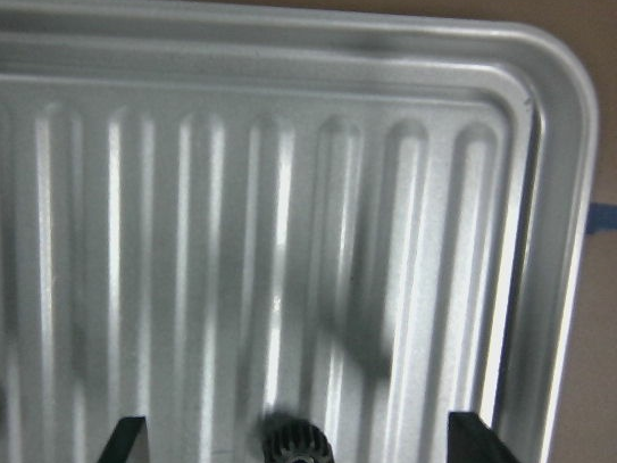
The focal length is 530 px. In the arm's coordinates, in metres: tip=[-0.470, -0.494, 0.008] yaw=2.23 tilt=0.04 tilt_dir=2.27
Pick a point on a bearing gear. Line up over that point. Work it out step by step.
Bearing gear: at (297, 452)
Where the gripper would land: (293, 425)
Error right in the image: about 0.001 m
Error up in the image: about -0.006 m
Image right, in the arm's axes = (cos(yaw), sin(yaw)) = (cos(2.23), sin(2.23)) = (-0.612, 0.790)
Image up, in the arm's axes = (-sin(yaw), cos(yaw)) = (-0.790, -0.612)
Move = error right * image right + error up * image up = 0.001 * (-0.612, 0.790) + (-0.006) * (-0.790, -0.612) = (0.004, 0.004) m
Target = tip + move = (-0.470, -0.494) + (0.004, 0.004) = (-0.466, -0.490) m
Distance to move = sqrt(0.004^2 + 0.004^2) = 0.006 m
Lined up before the move (within 0.02 m)? 0.006 < 0.02, so yes
